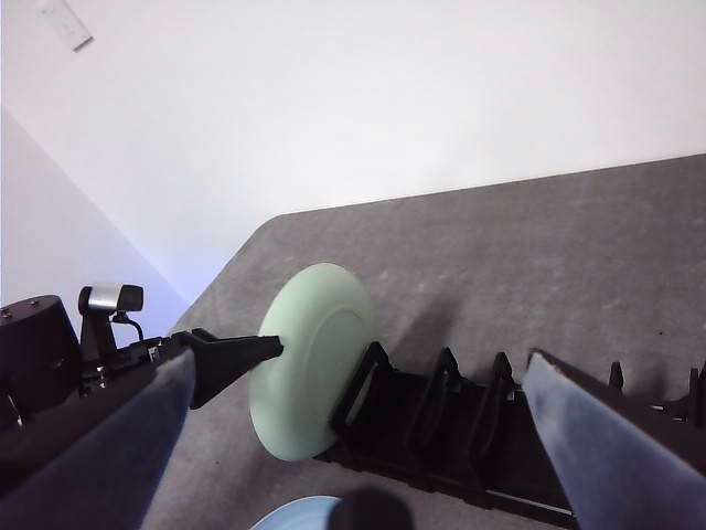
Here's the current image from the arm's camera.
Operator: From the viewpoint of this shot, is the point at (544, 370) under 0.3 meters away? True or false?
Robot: True.
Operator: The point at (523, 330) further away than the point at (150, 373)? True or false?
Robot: True.
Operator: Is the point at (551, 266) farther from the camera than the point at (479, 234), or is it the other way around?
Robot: The point at (479, 234) is further.
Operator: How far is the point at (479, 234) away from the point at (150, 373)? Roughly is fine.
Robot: About 0.67 meters, straight-line.
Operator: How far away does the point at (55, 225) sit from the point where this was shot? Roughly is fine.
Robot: It's 1.38 meters away.
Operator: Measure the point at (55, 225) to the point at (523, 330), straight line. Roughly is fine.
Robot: They're about 1.32 meters apart.
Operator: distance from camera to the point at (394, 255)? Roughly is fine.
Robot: Roughly 0.80 meters from the viewpoint.
